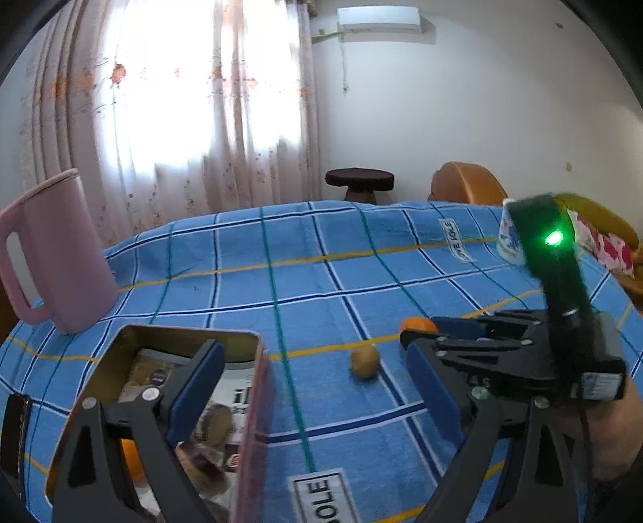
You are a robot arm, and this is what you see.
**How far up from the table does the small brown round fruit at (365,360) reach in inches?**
0.8 inches.

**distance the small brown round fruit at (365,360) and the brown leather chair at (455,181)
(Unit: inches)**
57.8 inches.

